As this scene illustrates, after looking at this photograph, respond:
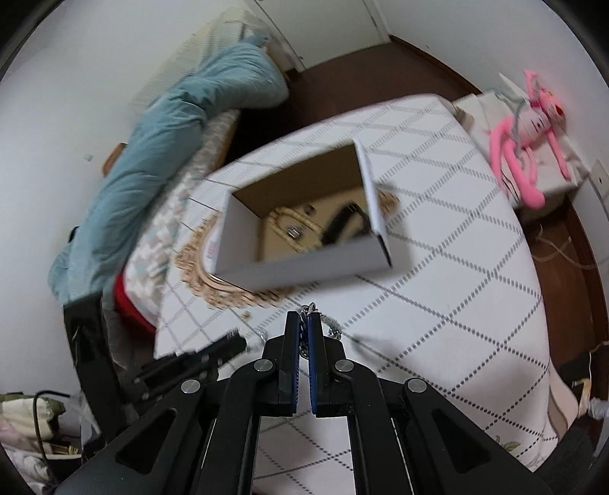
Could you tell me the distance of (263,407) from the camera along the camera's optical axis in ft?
0.201

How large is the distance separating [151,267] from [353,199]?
0.444 m

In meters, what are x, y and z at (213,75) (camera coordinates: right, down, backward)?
(-0.464, -0.950, -0.873)

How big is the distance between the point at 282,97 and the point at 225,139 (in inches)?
27.45

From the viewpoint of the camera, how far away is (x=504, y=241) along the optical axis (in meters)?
0.169

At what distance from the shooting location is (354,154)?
9.28 inches

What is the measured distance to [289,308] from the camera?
0.856 feet

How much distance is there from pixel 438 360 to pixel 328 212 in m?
0.206

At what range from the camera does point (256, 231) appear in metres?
0.326

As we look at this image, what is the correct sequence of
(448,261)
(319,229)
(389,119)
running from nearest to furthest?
(448,261) < (319,229) < (389,119)

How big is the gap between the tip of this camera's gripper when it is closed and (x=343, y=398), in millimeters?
68

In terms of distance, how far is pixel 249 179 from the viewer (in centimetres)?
40.7

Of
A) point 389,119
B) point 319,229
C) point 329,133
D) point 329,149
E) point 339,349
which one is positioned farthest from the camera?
point 329,133

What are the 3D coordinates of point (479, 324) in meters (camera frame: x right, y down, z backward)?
(0.157, 0.058, -0.159)

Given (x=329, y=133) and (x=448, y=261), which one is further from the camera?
(x=329, y=133)

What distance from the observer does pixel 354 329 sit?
0.217m

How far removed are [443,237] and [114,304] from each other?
2.222 feet

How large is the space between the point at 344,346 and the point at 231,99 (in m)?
0.916

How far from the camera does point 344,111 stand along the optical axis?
1.099 m

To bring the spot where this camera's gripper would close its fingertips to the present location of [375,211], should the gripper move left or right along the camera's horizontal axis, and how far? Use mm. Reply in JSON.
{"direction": "right", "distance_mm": 55}

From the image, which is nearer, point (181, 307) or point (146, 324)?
point (181, 307)

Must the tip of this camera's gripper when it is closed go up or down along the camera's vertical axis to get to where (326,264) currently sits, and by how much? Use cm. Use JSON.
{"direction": "up", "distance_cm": 3.1}

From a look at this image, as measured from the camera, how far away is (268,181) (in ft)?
0.904

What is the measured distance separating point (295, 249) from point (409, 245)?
133 millimetres

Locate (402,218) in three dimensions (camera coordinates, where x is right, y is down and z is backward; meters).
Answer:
(0.108, -0.043, -0.237)

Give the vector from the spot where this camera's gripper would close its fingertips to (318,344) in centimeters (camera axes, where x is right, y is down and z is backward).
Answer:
(0.5, -0.3, 4.3)

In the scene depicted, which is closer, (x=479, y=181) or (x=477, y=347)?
(x=477, y=347)
